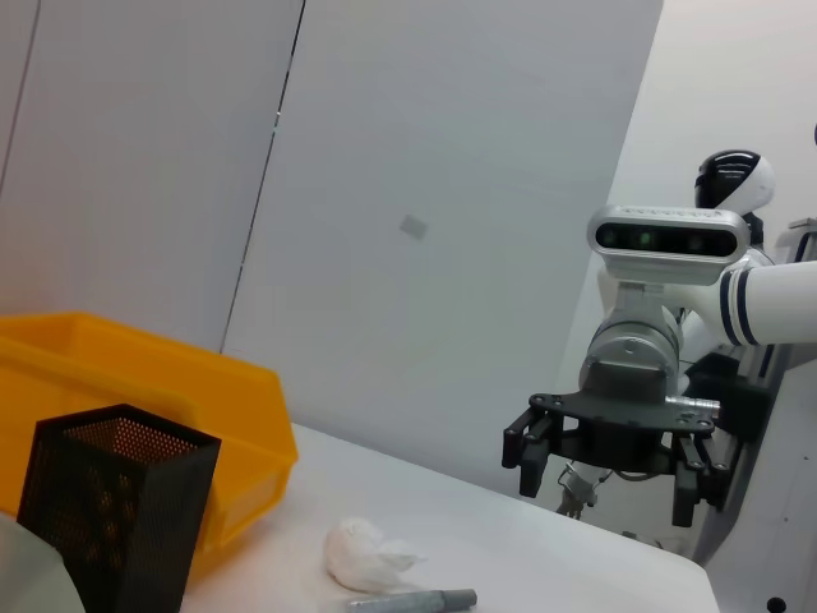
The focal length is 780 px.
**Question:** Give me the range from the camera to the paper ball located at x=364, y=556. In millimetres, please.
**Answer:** Approx. 590 millimetres

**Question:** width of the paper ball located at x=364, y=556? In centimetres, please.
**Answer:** Approx. 6.6 centimetres

